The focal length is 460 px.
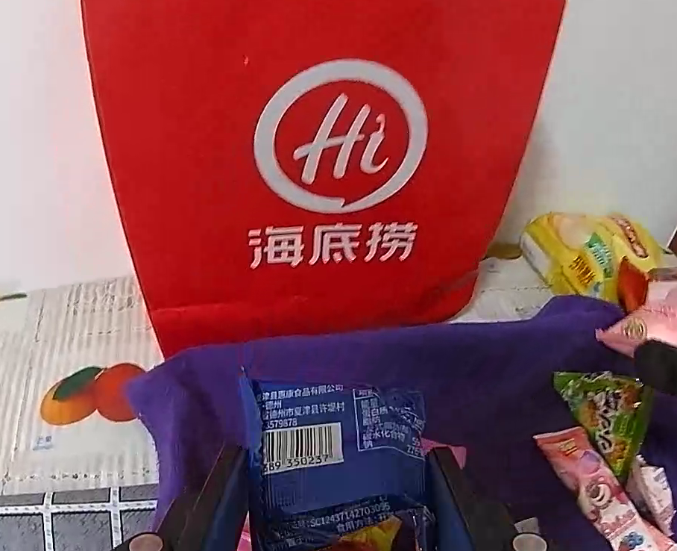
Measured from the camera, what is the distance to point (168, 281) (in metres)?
0.251

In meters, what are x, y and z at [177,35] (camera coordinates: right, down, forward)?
(-0.065, -0.100, 0.161)

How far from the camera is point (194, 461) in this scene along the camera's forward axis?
0.697ft

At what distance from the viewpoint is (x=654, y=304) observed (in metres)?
0.158

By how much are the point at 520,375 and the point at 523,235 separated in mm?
172

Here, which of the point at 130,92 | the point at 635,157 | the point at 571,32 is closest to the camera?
the point at 130,92

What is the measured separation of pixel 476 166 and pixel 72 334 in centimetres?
30.4

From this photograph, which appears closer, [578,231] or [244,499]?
[244,499]

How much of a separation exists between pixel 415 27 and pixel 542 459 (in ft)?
0.837

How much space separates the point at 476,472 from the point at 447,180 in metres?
0.170

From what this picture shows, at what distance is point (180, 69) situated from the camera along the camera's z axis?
0.173 m

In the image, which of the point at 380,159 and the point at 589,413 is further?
the point at 589,413

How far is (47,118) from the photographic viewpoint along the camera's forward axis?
0.261 meters

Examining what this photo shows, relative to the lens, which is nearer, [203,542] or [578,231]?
[203,542]

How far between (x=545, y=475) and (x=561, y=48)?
1.137ft

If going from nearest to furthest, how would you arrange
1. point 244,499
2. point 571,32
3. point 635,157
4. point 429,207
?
1. point 244,499
2. point 429,207
3. point 571,32
4. point 635,157

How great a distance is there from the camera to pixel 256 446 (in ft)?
0.347

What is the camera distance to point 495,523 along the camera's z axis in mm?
76

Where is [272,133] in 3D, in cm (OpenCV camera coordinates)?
(-3.0, -6.6, 20.4)

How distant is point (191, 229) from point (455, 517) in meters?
0.195

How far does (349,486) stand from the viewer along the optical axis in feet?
0.322

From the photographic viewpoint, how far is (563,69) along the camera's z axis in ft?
1.152

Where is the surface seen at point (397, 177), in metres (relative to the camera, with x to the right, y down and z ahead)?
(0.030, -0.052, 0.236)
